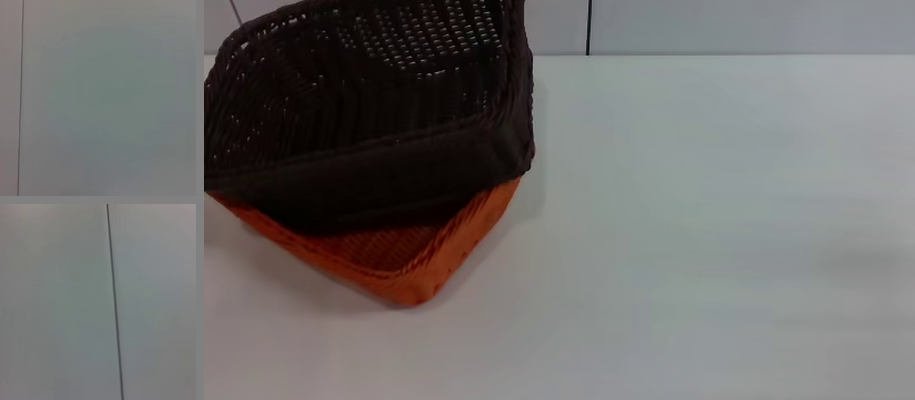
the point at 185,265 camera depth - 0.630m
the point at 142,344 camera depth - 0.542m
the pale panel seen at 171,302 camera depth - 0.586m
